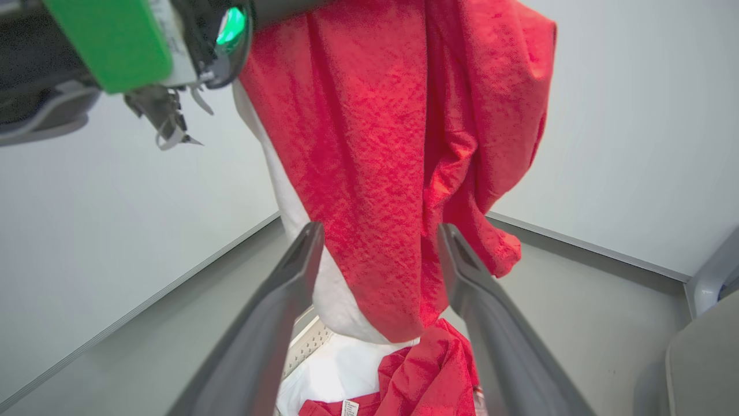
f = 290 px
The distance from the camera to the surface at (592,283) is 636mm.
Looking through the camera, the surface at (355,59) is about 121mm away.
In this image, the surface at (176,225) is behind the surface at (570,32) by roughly 88mm.
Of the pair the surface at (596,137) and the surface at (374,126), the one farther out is the surface at (596,137).
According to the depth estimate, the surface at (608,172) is 546mm from the camera.
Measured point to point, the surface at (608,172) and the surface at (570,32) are 274mm apart.
